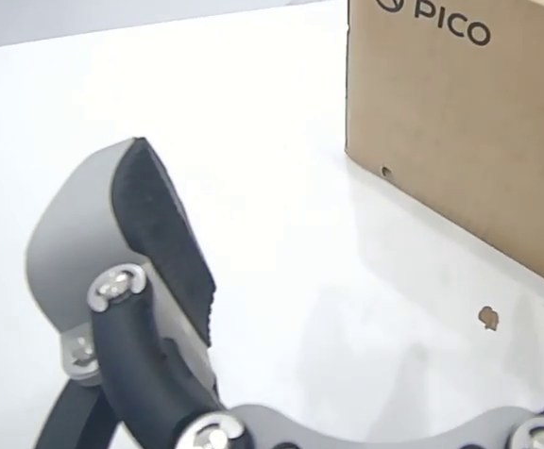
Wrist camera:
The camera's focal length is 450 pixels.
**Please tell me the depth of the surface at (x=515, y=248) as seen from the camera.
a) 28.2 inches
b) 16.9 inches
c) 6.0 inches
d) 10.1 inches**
d

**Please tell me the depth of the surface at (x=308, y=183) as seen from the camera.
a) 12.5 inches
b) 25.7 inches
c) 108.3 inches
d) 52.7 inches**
a

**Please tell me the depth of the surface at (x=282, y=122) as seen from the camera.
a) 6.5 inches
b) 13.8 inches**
b

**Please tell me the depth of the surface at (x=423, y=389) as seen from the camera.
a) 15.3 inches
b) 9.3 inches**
b

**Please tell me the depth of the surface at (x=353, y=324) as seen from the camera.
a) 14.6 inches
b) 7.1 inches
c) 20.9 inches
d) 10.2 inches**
d

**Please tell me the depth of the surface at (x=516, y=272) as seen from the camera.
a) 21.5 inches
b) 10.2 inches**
b

